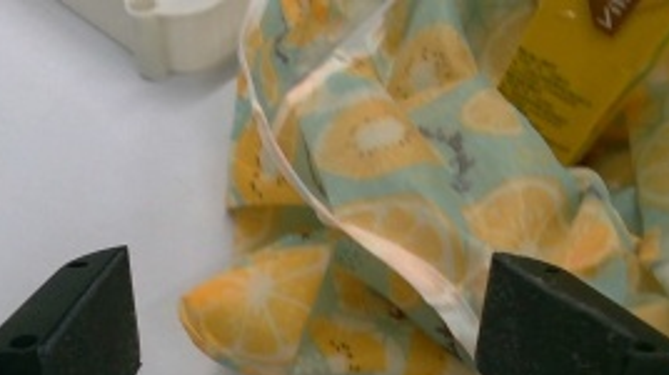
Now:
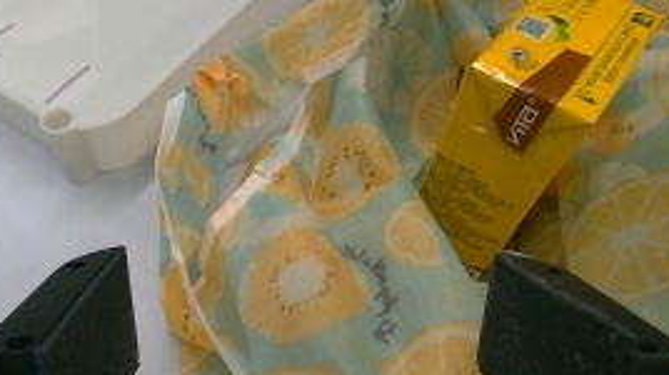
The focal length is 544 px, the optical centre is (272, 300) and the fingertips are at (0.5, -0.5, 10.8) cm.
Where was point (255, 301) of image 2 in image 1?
[333, 151]
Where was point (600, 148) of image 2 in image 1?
out of view
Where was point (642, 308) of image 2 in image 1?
out of view
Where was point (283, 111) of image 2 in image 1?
[360, 25]
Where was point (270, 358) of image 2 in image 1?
[348, 193]
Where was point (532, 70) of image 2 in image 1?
out of view
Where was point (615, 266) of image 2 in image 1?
out of view
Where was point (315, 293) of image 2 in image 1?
[395, 142]
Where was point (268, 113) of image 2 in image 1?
[344, 27]
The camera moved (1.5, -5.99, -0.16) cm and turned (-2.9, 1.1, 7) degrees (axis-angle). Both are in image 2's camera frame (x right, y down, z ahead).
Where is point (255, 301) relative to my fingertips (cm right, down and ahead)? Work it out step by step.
Match in image 1: (333, 151)
Lens distortion: small
With the camera's turn undone = (333, 151) rotated by (2.9, -1.1, -7) degrees = (303, 115)
Disparity in y = 115 - 301 = -186 px
Pixels from centre = 115 - 300 = -185 px
Depth = (focal length * move down - pixels from centre * move ahead) / disparity = (544 * (-5.99) - (-185) * (-0.16)) / (-186) = (-3258.56 - 29.6) / (-186) = -3288.16 / (-186) = 17.7 cm
Right of the camera = (x - centre x) * depth / focal length = (255 - 272) * 17.7 / 544 = -0.6 cm
Down from the camera = (y - centre y) * depth / focal length = (301 - 300) * 17.7 / 544 = 0.0 cm
Offset = (right, down, depth) - fingertips = (-0.6, 0.0, 17.7) - (0.5, -0.5, 10.8) = (-1.1, 0.5, 6.9) cm
Between the fingers? no
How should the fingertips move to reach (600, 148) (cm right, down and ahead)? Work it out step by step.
Match in image 1: out of view, so can't triangulate
Depth by eye: about 22.5 cm
Right of the camera = (x - centre x) * depth / focal length = (600 - 272) * 22.5 / 544 = 13.6 cm
Down from the camera = (y - centre y) * depth / focal length = (148 - 300) * 22.5 / 544 = -6.3 cm
Offset = (right, down, depth) - fingertips = (13.6, -6.3, 22.5) - (0.5, -0.5, 10.8) = (13.1, -5.8, 11.7) cm
Between the fingers? no
